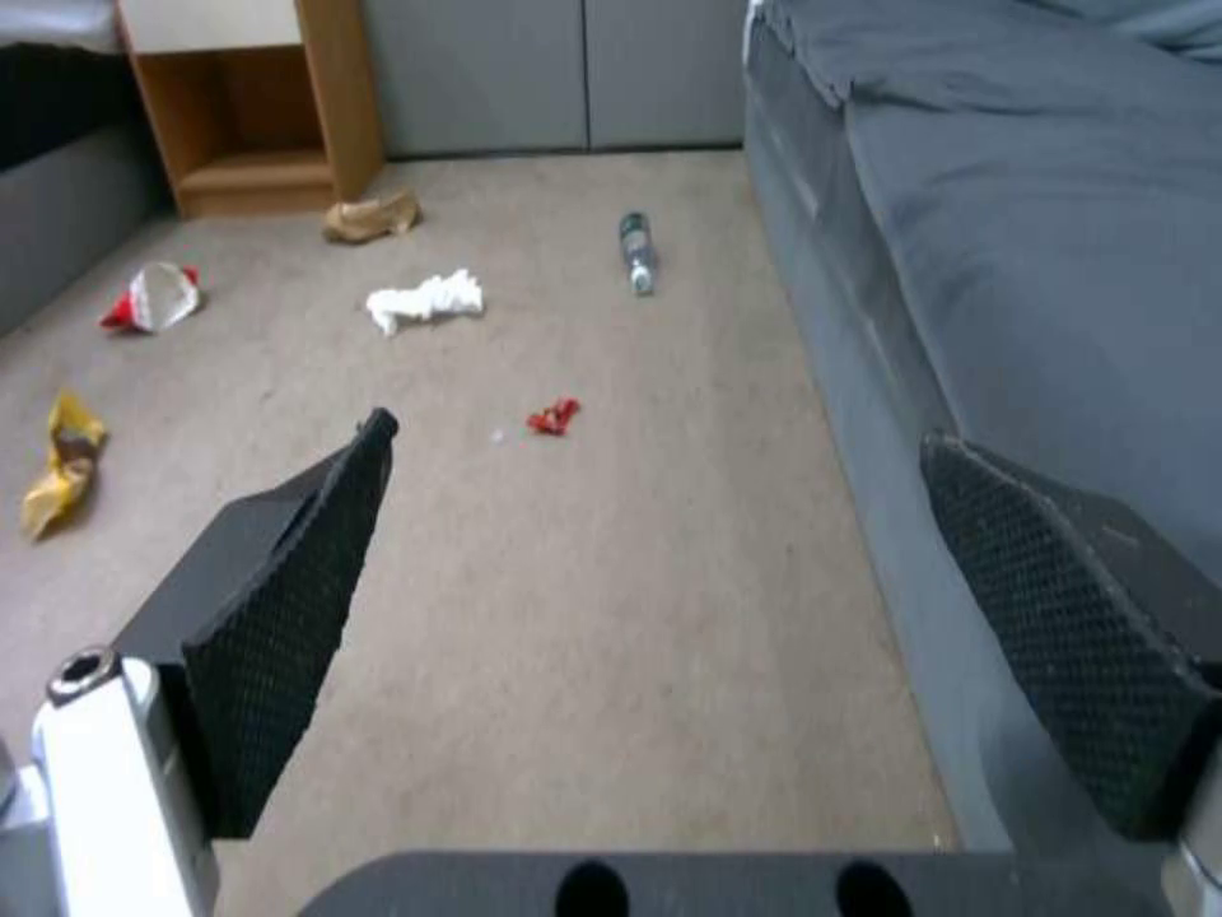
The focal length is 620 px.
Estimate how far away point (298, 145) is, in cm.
153.4
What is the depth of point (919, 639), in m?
0.50
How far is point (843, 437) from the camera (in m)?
0.72
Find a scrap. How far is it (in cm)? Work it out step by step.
Location: (554, 417)
Opposite edges: (533, 432), (580, 407)
Size in pixels = √((580 − 533)² + (432 − 407)²) = 53 px
Actual size ≈ 7.1 cm
Depth = focal length × actual size ÷ size in pixels = 620 × 7.1 ÷ 53 = 83.1 cm
